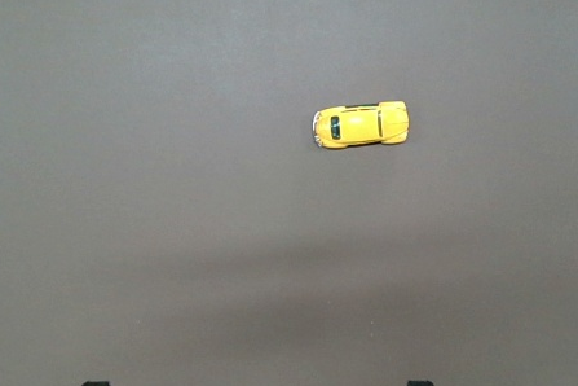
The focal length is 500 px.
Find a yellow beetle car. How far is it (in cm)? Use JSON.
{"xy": [367, 123], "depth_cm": 55.9}
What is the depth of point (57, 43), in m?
0.566
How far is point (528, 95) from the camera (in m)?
0.589
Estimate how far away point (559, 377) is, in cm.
64.6
